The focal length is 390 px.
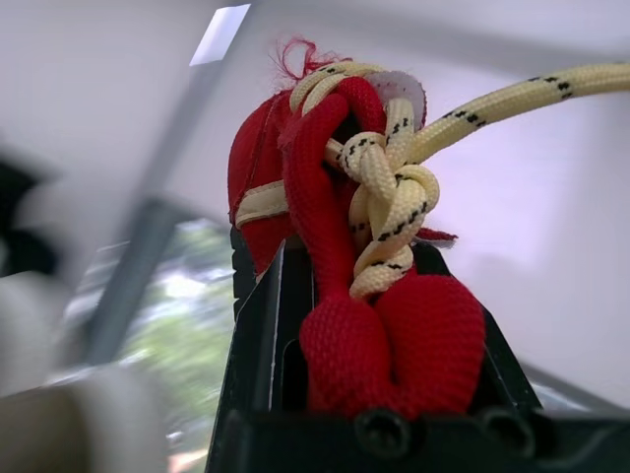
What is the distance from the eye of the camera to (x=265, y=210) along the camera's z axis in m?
0.10

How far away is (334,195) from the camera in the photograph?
72 mm

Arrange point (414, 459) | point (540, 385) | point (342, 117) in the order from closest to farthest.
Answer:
point (414, 459), point (342, 117), point (540, 385)

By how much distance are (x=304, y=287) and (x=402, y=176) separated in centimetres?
2.6

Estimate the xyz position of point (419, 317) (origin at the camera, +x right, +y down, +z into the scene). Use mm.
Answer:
(16, 12, 58)

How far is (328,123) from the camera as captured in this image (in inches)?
2.97

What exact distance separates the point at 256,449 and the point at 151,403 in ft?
0.63

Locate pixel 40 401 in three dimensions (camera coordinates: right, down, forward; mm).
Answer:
(-134, 79, 187)

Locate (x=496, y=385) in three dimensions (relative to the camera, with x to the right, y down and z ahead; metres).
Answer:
(0.028, 0.022, 0.059)

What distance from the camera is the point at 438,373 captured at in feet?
0.18

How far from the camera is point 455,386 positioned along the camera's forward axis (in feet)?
0.18

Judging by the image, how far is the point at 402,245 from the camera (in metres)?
0.06

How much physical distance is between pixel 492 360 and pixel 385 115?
4.8 cm

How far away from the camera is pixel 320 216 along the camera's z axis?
0.07 metres

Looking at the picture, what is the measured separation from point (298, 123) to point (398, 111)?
20 millimetres

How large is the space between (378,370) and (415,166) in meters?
0.04

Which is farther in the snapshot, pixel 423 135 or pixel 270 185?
pixel 270 185

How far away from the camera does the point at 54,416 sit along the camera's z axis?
184 millimetres

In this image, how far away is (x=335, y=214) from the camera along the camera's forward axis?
71 millimetres

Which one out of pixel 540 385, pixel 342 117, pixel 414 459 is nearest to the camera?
pixel 414 459

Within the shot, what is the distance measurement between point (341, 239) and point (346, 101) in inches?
1.20

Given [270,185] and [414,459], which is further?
[270,185]

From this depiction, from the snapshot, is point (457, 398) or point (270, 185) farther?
point (270, 185)
